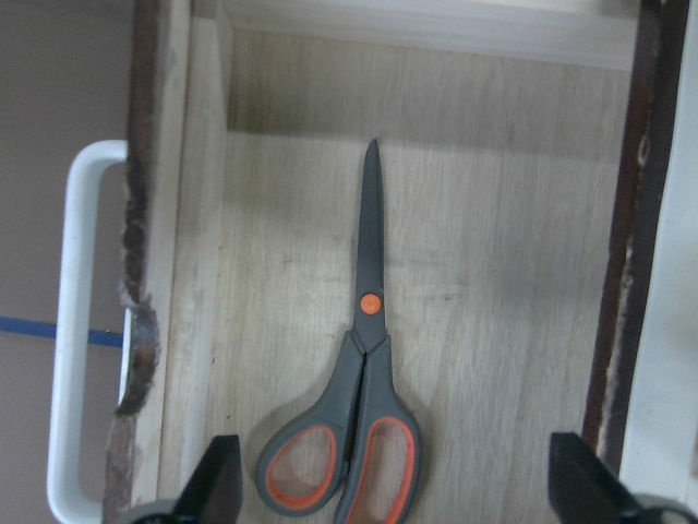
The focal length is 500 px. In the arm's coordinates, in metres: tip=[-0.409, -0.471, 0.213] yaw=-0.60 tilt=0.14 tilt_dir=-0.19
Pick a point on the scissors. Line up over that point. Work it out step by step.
Scissors: pixel (362, 431)
Where the gripper would land: (355, 373)
Gap right in the image ≈ 0.003 m
Gap up in the image ≈ -0.028 m
Image right, in the arm's axes = (cos(yaw), sin(yaw)) = (cos(-0.60), sin(-0.60)) = (0.825, -0.565)
Image up, in the arm's axes = (-sin(yaw), cos(yaw)) = (0.565, 0.825)
Move = gap right × image right + gap up × image up = 0.003 × (0.825, -0.565) + (-0.028) × (0.565, 0.825) = (-0.013, -0.025) m
Target = tip + move = (-0.409, -0.471) + (-0.013, -0.025) = (-0.422, -0.496) m
Distance to move = √((-0.013)² + (-0.025)²) = 0.028 m
Lined up to begin with (within 0.02 m)? 0.028 ≥ 0.02, so no
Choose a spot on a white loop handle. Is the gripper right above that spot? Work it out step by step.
White loop handle: pixel (69, 502)
Where the gripper would land: (355, 373)
Gap right in the image ≈ -0.126 m
Gap up in the image ≈ -0.045 m
Image right, in the arm's axes = (cos(yaw), sin(yaw)) = (cos(-0.60), sin(-0.60)) = (0.825, -0.565)
Image up, in the arm's axes = (-sin(yaw), cos(yaw)) = (0.565, 0.825)
Move = gap right × image right + gap up × image up = -0.126 × (0.825, -0.565) + (-0.045) × (0.565, 0.825) = (-0.129, 0.034) m
Target = tip + move = (-0.409, -0.471) + (-0.129, 0.034) = (-0.538, -0.437) m
Distance to move = √((-0.129)² + 0.034²) = 0.133 m
Lined up (within 0.02 m)? 0.133 ≥ 0.02, so no
